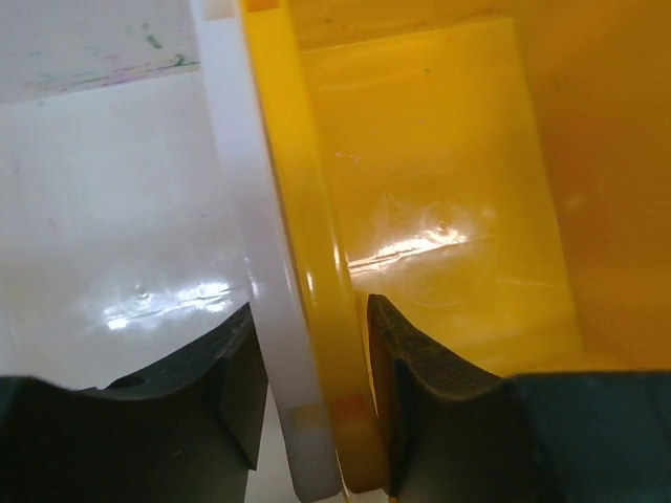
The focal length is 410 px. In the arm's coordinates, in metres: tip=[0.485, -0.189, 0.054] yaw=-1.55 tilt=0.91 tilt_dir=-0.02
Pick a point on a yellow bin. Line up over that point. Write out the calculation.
Yellow bin: pixel (472, 149)
Spot straight below the gripper: (322, 302)
Offset right in the image ≈ 0.064 m
Offset up in the image ≈ 0.062 m
Image right, in the arm's axes = (cos(yaw), sin(yaw)) = (cos(-1.55), sin(-1.55)) = (0.021, -1.000)
Image up, in the arm's axes = (-sin(yaw), cos(yaw)) = (1.000, 0.021)
Move = offset right × image right + offset up × image up = 0.064 × (0.021, -1.000) + 0.062 × (1.000, 0.021) = (0.063, -0.063) m
New position = tip + move = (0.485, -0.189) + (0.063, -0.063) = (0.548, -0.252) m
Distance to move = √(0.063² + (-0.063)²) = 0.089 m
Lined up before moving (within 0.02 m)? 0.089 ≥ 0.02, so no
